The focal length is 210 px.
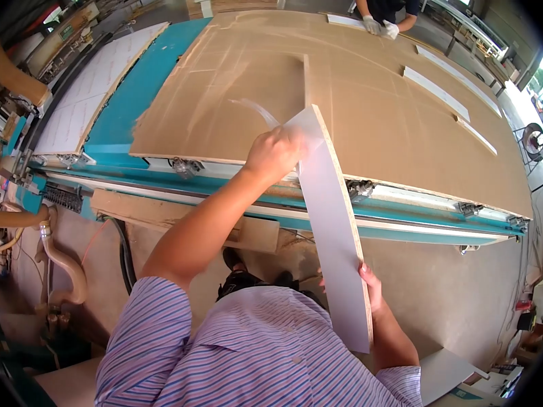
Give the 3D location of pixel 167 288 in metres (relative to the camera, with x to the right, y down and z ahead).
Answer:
(-0.139, 0.117, 0.241)

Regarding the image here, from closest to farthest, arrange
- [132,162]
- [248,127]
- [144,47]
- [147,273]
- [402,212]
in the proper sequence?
[147,273]
[248,127]
[402,212]
[132,162]
[144,47]

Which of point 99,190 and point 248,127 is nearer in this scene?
point 248,127

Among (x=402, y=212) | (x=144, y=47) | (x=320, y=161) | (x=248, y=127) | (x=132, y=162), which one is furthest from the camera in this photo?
(x=144, y=47)

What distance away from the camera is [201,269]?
0.956 feet

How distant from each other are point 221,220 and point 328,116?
0.542m

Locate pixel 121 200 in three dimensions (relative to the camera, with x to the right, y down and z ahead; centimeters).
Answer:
(-91.5, -1.4, 103.7)

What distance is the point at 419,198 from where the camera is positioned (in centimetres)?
71.8

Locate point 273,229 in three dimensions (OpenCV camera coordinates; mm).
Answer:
(8, 128, 1017)

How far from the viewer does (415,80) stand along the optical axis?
729 millimetres

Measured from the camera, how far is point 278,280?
133.2 cm

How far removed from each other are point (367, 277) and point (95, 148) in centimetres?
117.8

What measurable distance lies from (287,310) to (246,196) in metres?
0.229

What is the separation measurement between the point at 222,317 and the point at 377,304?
10.82 inches

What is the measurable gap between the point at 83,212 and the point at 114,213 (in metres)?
0.678

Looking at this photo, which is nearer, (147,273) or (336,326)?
(147,273)

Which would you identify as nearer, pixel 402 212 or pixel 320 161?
pixel 320 161

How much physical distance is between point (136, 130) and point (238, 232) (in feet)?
2.123

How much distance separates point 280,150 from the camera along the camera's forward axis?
33.6 cm

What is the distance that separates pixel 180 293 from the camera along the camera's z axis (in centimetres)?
25.4

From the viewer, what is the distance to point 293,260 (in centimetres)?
131.0

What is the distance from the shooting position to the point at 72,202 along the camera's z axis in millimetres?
1305

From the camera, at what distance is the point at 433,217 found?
0.737 metres
